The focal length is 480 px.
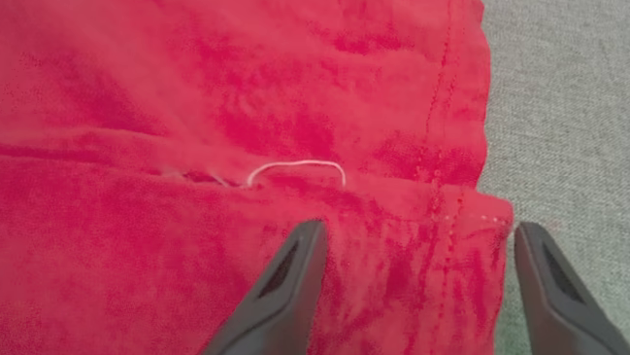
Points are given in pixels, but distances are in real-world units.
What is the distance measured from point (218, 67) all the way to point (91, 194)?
5.0 cm

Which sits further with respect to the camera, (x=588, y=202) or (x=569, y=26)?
(x=569, y=26)

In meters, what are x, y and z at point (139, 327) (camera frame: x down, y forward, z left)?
(0.031, 0.110, 0.036)

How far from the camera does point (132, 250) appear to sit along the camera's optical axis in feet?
0.388

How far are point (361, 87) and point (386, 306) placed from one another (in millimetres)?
68

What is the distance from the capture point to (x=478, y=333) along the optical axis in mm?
101

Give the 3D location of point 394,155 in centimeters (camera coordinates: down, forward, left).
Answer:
(-0.6, 13.0, -2.2)

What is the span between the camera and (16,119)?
0.141m

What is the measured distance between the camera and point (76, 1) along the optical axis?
16.7cm

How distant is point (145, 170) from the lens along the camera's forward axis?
0.420 feet

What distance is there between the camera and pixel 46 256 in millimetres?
119

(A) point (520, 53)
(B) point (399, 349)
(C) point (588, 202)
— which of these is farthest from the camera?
(A) point (520, 53)

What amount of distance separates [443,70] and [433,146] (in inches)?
1.25

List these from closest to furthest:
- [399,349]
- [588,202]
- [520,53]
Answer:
[399,349]
[588,202]
[520,53]

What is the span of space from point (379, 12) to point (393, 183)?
0.225 ft

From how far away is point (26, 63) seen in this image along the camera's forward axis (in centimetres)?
15.2

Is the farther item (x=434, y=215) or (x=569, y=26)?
(x=569, y=26)

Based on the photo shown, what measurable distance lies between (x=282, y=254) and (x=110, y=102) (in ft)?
0.244

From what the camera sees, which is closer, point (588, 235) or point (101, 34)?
point (588, 235)

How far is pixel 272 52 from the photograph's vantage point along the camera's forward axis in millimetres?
152

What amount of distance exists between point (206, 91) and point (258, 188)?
0.040m

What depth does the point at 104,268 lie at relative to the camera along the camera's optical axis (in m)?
0.117

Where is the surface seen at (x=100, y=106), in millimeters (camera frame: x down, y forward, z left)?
(-19, 142, 57)
